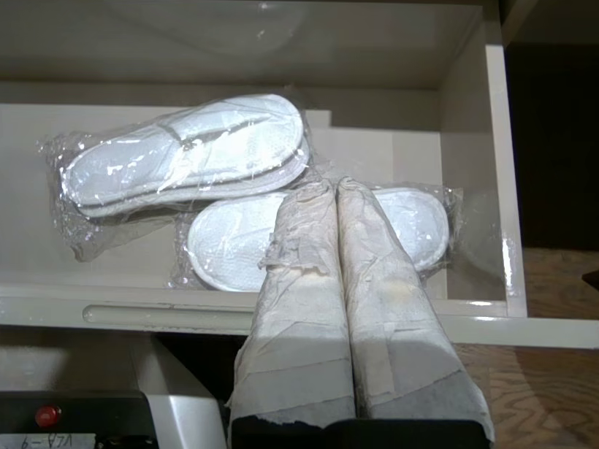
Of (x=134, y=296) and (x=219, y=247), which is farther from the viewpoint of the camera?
(x=219, y=247)

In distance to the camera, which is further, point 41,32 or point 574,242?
point 574,242

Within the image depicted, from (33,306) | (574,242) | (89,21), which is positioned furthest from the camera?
(574,242)

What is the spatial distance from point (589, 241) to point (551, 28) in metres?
0.582

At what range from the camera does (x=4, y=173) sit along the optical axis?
1.729ft

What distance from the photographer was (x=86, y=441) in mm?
578

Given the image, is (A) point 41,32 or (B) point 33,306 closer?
(B) point 33,306

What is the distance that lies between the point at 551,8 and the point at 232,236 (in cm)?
35.7

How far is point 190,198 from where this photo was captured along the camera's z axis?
18.98 inches

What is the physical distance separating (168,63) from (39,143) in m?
0.182

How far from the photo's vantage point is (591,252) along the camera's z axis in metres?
0.868

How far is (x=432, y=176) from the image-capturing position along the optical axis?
516 millimetres

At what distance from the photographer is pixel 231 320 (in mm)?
313

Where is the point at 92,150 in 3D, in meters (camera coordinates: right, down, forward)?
(-0.226, -0.080, 0.499)

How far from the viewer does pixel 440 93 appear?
0.533 m

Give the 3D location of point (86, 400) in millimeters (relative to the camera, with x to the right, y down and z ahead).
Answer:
(-275, 228, 589)

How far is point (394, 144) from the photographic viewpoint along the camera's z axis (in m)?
0.530

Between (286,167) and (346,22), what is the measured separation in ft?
0.498

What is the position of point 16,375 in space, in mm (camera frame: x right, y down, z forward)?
(-373, 199, 597)

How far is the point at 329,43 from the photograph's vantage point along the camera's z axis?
0.465 metres

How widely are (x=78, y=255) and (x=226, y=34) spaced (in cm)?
28.4

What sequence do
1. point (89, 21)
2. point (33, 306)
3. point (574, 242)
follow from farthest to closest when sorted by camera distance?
point (574, 242), point (89, 21), point (33, 306)

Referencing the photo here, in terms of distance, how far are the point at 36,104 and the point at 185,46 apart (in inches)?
8.43
